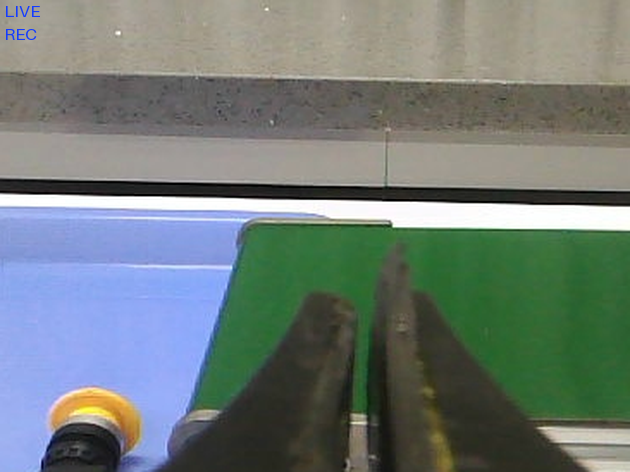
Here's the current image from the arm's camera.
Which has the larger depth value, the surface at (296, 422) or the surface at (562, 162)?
Between the surface at (296, 422) and the surface at (562, 162), the greater distance from the camera belongs to the surface at (562, 162).

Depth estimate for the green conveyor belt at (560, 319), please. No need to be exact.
The range from the camera to the green conveyor belt at (560, 319) is 362 mm.

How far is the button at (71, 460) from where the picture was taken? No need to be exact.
The button at (71, 460) has a depth from the camera of 353 mm.

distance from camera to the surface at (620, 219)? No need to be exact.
The camera sees the surface at (620, 219) at a depth of 602 mm.

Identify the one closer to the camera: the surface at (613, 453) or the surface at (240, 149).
Of the surface at (240, 149) and the surface at (613, 453), the one nearer the lens is the surface at (613, 453).

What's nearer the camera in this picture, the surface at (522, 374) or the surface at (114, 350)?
For the surface at (522, 374) versus the surface at (114, 350), closer to the camera is the surface at (522, 374).

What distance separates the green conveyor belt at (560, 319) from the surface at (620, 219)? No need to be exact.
A straight line from the green conveyor belt at (560, 319) to the surface at (620, 219) would be 270 mm long.

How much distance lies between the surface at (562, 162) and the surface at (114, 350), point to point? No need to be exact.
distance from the surface at (562, 162) to the surface at (114, 350) is roughly 339 mm

